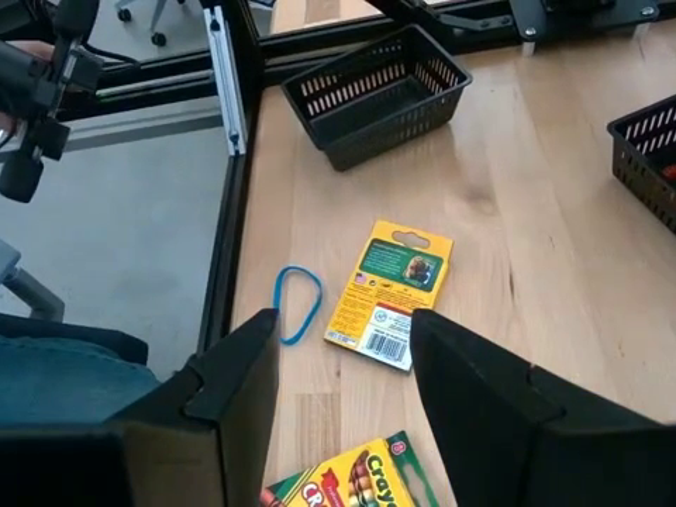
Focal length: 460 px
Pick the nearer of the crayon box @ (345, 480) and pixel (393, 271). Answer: The crayon box @ (345, 480)
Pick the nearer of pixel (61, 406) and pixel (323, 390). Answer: Pixel (323, 390)
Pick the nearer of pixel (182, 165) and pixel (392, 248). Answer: Pixel (392, 248)
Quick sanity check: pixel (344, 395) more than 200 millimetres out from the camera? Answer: Yes
